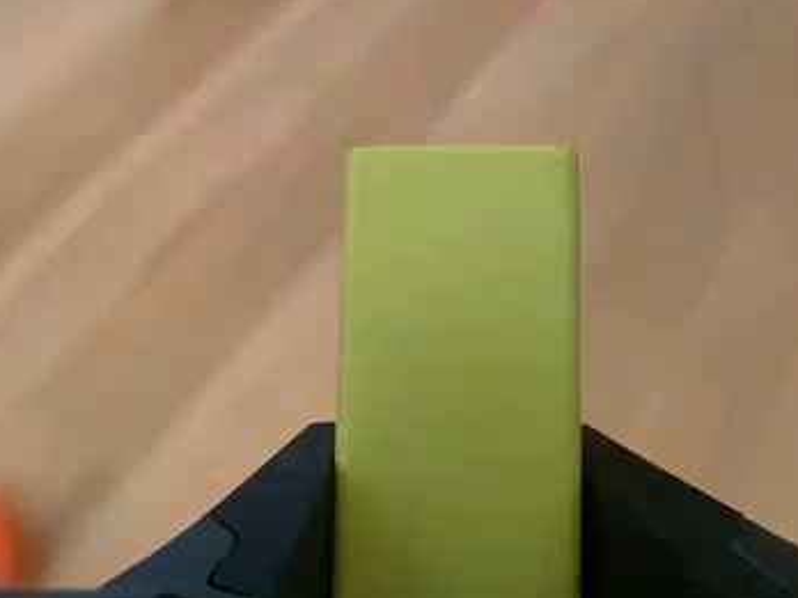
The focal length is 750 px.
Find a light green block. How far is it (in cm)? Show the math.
Position in the image: (457, 392)
Endpoints: (340, 397), (579, 397)
Size in pixels = 579 − 340 = 239 px
Physical size ≈ 2.8 cm
Distance from the camera = focal length × physical size ÷ size in pixels = 750 × 2.8 ÷ 239 = 8.8 cm
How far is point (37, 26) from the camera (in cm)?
33.3
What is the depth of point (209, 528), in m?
0.07
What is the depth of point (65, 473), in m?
0.26
